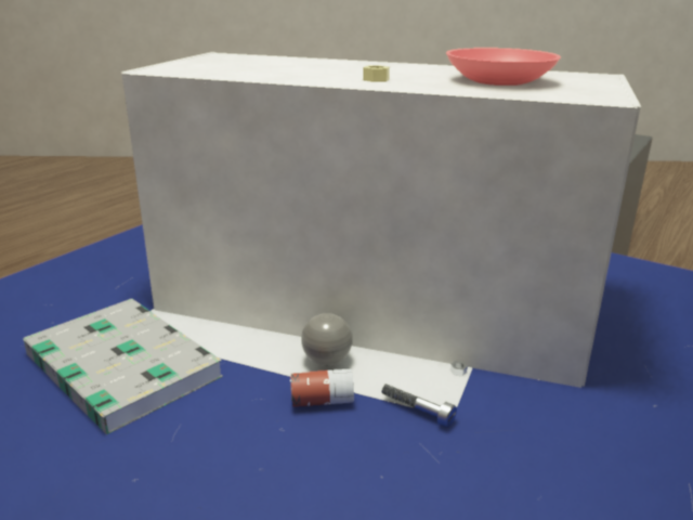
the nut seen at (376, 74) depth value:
64 cm.
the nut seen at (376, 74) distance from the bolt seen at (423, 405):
33 cm.
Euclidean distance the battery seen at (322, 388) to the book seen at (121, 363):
22 cm.
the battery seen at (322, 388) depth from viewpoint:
61 cm.
